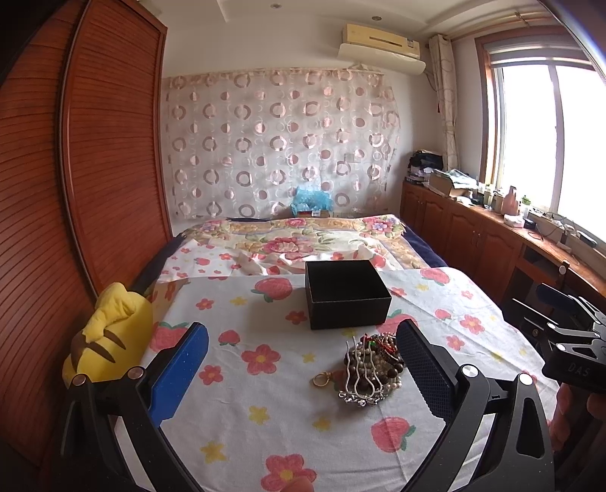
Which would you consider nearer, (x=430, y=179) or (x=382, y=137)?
(x=430, y=179)

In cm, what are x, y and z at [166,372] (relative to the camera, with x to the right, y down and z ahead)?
(-5.0, 4.2, 6.7)

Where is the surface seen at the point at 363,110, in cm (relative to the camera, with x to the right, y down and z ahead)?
(57.5, -139.2, 183.9)

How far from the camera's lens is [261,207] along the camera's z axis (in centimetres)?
219.8

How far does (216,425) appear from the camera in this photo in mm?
206

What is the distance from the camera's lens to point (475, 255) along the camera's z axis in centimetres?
130.3

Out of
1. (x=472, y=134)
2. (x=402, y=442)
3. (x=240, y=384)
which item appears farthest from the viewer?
(x=472, y=134)

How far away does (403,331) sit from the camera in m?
0.104

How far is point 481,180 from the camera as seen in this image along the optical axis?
152.2 cm

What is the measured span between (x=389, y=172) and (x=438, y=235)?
2.764 ft

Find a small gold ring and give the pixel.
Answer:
(321, 379)

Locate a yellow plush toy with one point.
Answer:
[108, 336]

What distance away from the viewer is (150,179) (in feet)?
3.259

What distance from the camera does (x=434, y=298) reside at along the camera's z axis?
42.4 cm

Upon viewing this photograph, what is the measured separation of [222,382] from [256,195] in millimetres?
2046

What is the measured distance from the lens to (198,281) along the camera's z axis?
0.479 meters

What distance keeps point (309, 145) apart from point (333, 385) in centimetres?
210.2

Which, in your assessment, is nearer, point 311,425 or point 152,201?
point 311,425

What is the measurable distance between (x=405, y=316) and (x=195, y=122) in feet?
7.352

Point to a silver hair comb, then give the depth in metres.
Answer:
(360, 372), 0.266 metres

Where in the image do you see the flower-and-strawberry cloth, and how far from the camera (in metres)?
[242, 382], 0.267 metres
